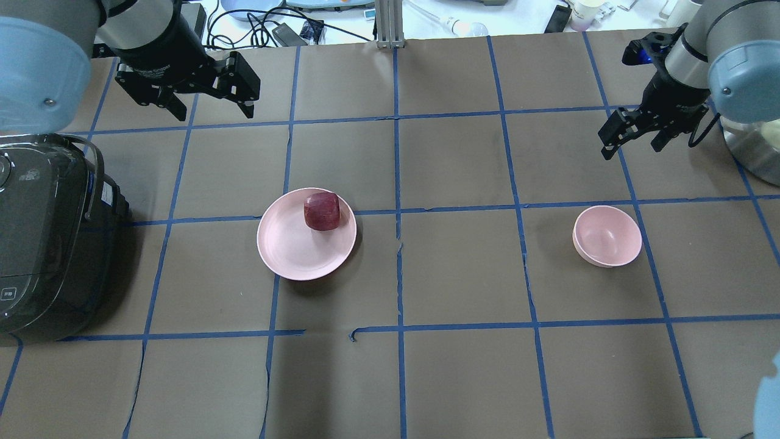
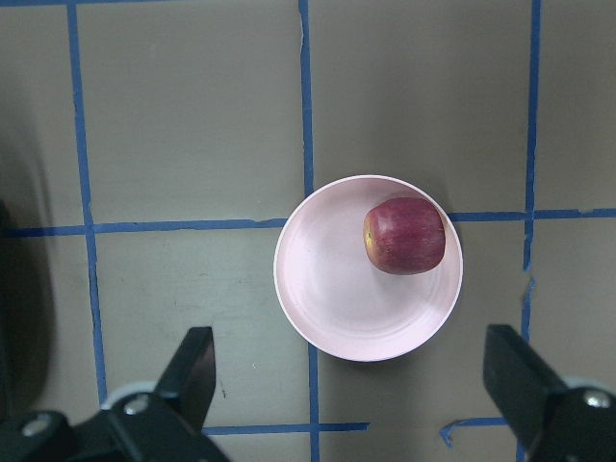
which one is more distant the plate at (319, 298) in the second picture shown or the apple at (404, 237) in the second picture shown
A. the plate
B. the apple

A.

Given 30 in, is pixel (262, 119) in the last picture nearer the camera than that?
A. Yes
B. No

A.

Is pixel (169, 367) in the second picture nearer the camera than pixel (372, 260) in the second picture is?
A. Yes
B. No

A.

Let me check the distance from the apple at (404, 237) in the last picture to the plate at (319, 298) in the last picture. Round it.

5 in

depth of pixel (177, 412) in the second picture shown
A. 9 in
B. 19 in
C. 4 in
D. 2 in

C.

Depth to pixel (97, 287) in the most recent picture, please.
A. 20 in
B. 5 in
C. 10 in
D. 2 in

A.

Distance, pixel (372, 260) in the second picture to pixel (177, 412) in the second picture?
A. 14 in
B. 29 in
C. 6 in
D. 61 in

A.

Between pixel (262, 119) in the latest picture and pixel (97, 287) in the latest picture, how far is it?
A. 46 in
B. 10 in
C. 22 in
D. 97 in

B.

